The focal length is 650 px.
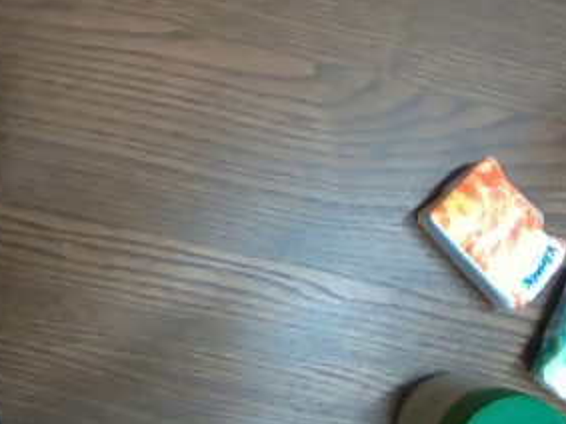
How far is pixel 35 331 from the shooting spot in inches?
13.96

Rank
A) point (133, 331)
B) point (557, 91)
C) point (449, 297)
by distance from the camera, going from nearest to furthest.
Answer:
point (133, 331) < point (449, 297) < point (557, 91)

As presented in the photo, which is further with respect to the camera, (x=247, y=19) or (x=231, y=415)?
(x=247, y=19)

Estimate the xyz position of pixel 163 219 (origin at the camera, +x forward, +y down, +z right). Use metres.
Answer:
(0.371, 0.004, -0.068)

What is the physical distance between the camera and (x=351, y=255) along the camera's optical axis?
381 mm

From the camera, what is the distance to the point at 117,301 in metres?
0.362

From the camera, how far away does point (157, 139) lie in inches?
14.80

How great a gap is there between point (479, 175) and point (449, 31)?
0.102 metres

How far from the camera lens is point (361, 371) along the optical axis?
14.70 inches

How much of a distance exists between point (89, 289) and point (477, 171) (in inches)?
8.95

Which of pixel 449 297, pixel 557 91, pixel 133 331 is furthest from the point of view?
pixel 557 91

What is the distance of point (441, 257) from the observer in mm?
388

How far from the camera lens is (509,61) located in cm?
41.0

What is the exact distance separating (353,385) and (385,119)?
158 millimetres

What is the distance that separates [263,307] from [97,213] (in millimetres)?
107

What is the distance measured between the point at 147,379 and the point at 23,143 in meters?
0.149

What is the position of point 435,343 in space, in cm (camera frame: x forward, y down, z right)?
(38.1, 7.7, 8.9)

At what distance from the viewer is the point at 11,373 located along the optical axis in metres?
0.350

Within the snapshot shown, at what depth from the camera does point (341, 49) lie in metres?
0.397

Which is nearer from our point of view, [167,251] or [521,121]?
[167,251]

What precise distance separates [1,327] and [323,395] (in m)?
0.180

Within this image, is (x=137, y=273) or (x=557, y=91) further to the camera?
(x=557, y=91)

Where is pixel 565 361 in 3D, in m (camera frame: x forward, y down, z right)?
(0.358, 0.083, 0.157)
